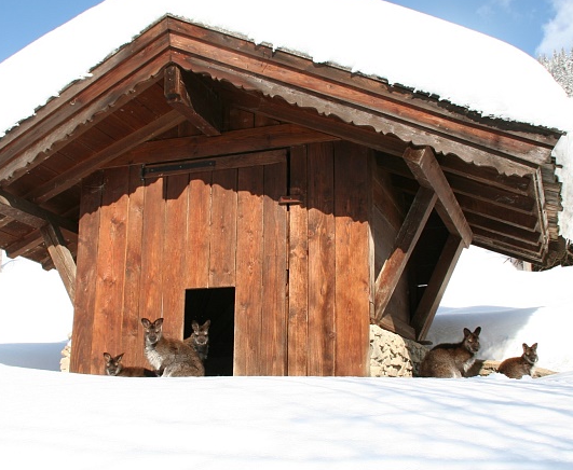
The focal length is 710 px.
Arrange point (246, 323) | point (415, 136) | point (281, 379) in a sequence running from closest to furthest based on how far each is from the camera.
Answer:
1. point (281, 379)
2. point (415, 136)
3. point (246, 323)

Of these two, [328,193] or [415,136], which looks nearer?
[415,136]

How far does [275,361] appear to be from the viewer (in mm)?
7946

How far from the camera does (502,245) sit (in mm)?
10177

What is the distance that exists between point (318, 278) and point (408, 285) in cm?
317

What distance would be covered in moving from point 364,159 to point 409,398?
13.7 ft

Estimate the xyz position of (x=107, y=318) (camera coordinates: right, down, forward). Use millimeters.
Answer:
(-2250, 1051, 8909)

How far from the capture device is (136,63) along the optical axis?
780 cm

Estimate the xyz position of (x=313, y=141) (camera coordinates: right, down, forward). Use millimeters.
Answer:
(315, -1091, 8368)

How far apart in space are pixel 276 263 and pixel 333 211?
884mm

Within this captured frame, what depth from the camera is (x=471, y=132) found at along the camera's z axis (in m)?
6.62

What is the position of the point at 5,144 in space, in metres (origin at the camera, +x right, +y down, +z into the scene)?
(-3.27, -1.05, 8.23)

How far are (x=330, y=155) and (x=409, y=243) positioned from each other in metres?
1.39

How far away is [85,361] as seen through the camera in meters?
8.84

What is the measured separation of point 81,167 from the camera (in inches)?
365

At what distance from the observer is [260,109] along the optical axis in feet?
28.1

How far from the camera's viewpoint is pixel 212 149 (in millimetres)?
8845

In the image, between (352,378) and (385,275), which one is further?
(385,275)

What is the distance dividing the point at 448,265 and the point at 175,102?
14.4 ft

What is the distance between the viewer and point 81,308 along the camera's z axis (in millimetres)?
9093

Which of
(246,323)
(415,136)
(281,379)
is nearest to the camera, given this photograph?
(281,379)

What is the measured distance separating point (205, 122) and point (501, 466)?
6.13 meters
